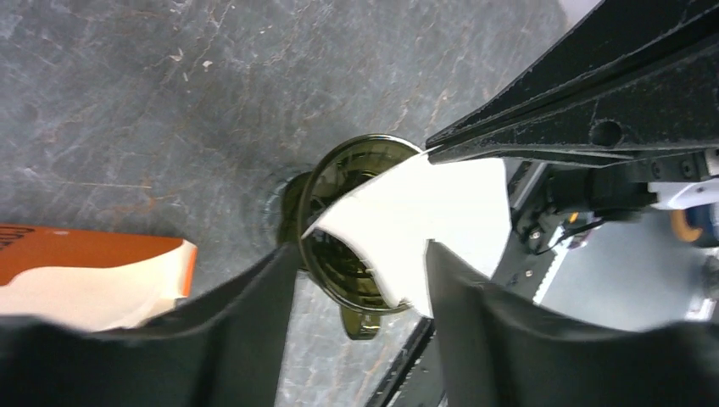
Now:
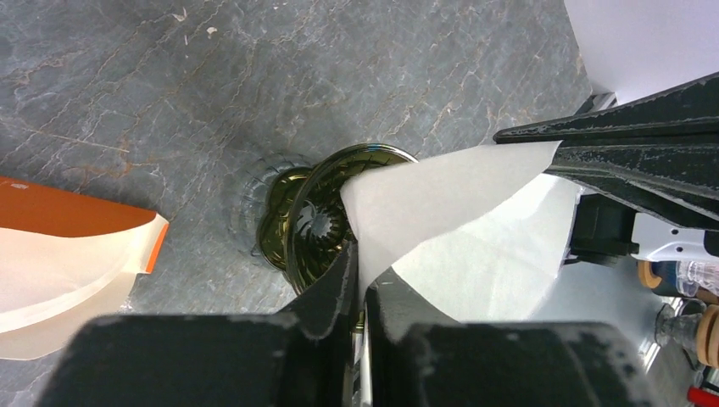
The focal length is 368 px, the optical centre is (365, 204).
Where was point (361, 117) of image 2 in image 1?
[360, 119]
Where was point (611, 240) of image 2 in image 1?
[629, 193]
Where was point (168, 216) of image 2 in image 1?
[195, 241]
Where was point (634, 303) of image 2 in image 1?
[675, 261]
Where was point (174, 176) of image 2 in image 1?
[194, 203]
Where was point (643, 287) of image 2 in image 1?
[681, 242]
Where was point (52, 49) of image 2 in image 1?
[71, 107]
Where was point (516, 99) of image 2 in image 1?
[511, 75]
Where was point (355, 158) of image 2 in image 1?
[352, 152]
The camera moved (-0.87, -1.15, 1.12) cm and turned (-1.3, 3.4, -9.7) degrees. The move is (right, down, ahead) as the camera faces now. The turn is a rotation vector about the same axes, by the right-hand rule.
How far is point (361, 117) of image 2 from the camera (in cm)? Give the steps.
Match in image 1: (360, 119)
Lens distortion: small
Without the rotation = (360, 119) rotated by (1.3, -3.4, 9.7) degrees = (353, 109)
Parallax in x = 353 − 361 = -8 px, too small to triangulate
Estimated depth ≈ 39.2 cm
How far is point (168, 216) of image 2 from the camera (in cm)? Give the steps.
Match in image 1: (195, 241)
Lens distortion: small
Without the rotation = (195, 241) rotated by (1.3, -3.4, 9.7) degrees = (165, 202)
Parallax in y = 202 − 216 = -14 px
Pixels from centre = 202 − 204 = -2 px
Depth = (focal length × move down − pixels from centre × move ahead) ÷ parallax = (368 × (-1.15) − (-2) × 1.12) ÷ (-14) = (-423.2 − (-2.24)) ÷ (-14) = -420.96 ÷ (-14) = 30.1 cm
